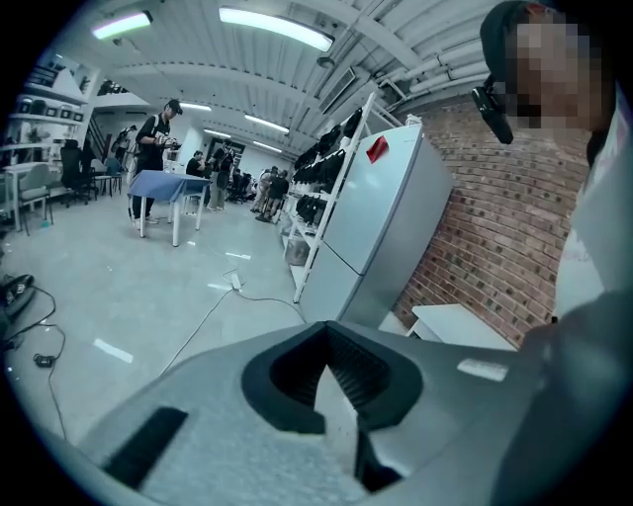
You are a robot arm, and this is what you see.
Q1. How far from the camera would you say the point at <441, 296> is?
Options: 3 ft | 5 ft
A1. 3 ft

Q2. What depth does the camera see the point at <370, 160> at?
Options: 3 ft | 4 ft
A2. 3 ft

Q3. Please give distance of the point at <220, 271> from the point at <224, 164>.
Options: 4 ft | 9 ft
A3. 9 ft

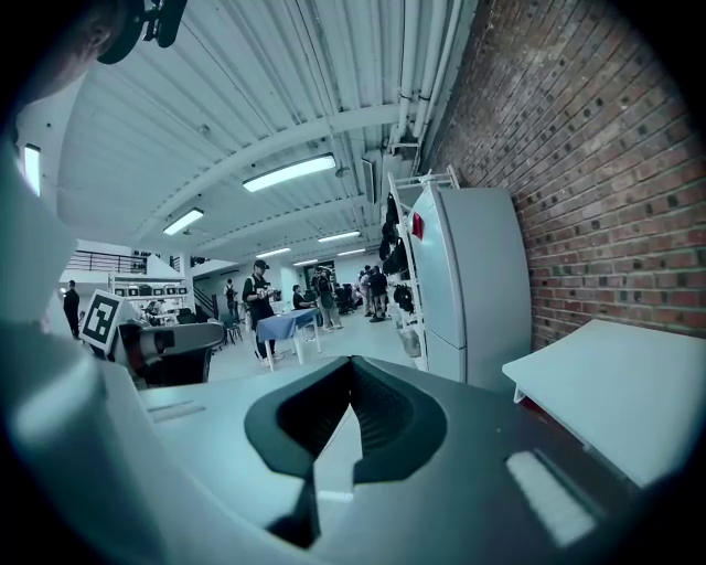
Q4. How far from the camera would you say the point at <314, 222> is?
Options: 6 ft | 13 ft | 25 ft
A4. 13 ft

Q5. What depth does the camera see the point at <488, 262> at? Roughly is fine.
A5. 2 ft

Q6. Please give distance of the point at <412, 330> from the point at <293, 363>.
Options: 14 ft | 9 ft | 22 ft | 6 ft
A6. 6 ft

